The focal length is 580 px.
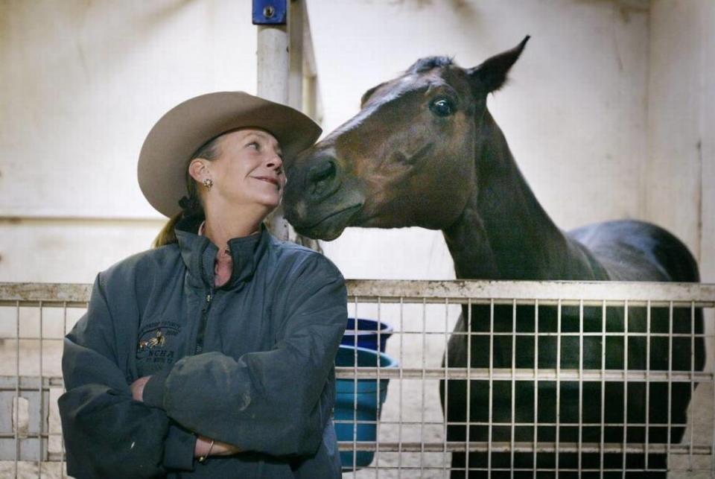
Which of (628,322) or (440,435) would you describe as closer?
(628,322)

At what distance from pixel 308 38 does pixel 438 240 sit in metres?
3.07

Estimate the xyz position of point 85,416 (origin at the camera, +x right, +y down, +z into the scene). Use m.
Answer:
(-0.51, 0.33, 1.10)

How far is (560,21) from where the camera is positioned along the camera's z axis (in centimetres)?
570

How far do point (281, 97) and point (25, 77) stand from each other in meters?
5.63

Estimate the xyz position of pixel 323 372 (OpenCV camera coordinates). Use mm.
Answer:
(-68, 266, 1166)

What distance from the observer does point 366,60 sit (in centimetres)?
535

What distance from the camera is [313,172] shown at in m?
1.70

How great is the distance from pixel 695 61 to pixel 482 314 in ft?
13.7

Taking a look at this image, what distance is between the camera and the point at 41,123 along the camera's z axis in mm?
6121

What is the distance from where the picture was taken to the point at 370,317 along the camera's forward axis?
5344mm

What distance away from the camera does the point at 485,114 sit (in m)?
2.15

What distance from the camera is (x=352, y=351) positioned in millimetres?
1976

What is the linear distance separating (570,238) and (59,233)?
18.2 feet

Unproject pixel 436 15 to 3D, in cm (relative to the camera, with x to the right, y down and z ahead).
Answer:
(74, -211, 549)

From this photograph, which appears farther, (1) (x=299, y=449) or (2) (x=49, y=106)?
(2) (x=49, y=106)

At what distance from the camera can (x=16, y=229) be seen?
6.21 metres

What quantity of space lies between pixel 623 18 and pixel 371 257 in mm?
3479

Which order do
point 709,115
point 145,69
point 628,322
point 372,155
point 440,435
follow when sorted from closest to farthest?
point 372,155 → point 628,322 → point 440,435 → point 709,115 → point 145,69

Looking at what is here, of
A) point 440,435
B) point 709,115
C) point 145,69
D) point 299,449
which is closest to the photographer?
point 299,449

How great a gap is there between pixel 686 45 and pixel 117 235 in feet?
19.1

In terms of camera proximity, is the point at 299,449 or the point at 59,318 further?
the point at 59,318

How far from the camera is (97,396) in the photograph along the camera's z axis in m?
1.11
